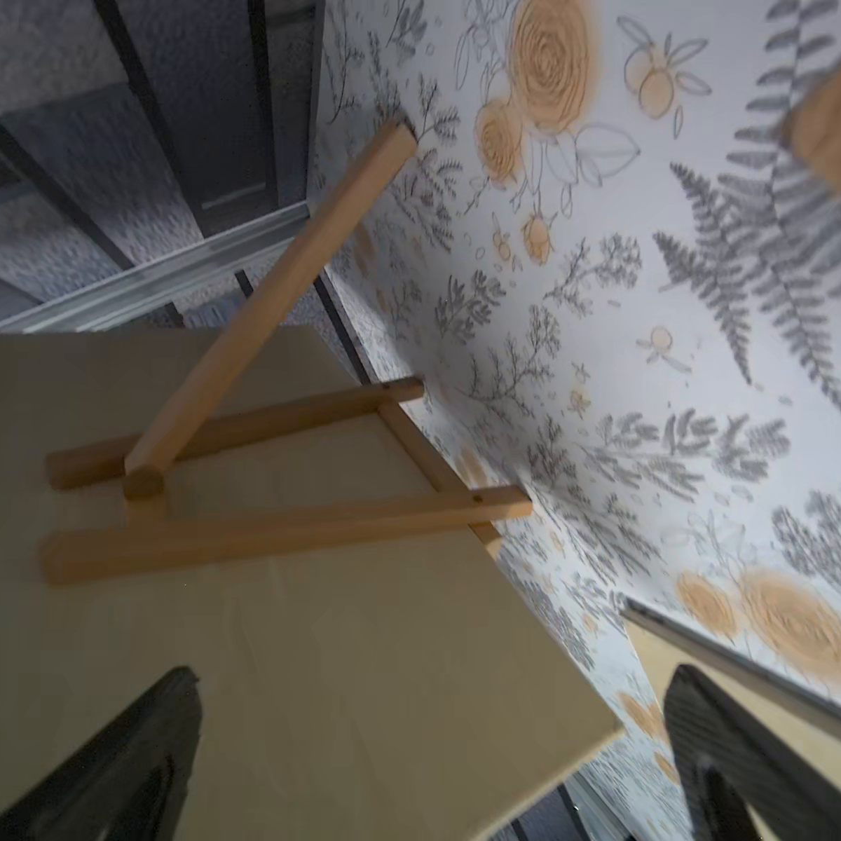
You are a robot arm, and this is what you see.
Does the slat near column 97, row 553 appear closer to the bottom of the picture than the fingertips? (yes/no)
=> no
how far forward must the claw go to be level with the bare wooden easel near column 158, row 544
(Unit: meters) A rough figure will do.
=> 0.13 meters
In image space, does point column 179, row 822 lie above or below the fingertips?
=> below
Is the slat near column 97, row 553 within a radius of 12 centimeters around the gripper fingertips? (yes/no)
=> no
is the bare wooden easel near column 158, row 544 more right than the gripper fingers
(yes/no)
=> no
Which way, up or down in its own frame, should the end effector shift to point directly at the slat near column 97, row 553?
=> down
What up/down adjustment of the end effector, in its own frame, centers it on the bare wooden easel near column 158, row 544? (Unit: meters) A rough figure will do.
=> down 0.07 meters
